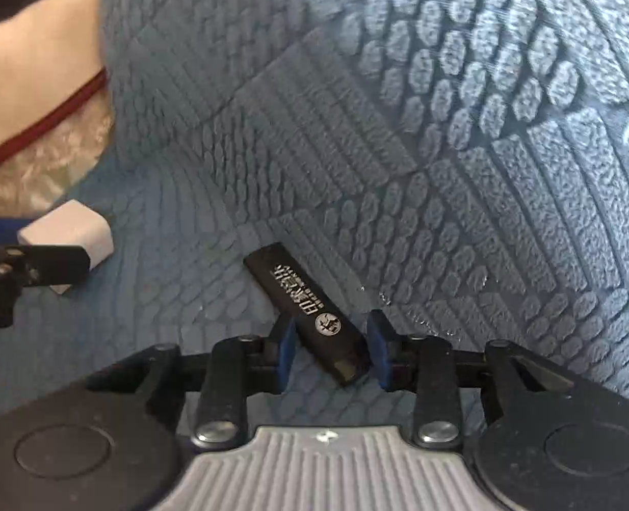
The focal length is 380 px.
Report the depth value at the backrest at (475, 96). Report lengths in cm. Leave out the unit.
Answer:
11.9
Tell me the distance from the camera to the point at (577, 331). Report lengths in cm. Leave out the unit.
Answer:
14.1
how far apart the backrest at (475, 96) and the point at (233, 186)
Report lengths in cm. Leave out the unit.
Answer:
16.4
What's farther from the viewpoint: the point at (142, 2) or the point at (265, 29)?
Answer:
point at (142, 2)
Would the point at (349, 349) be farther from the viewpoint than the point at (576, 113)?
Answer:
Yes
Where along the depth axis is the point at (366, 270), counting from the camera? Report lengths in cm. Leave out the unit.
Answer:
21.0
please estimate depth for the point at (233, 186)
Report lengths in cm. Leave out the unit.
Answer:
23.9
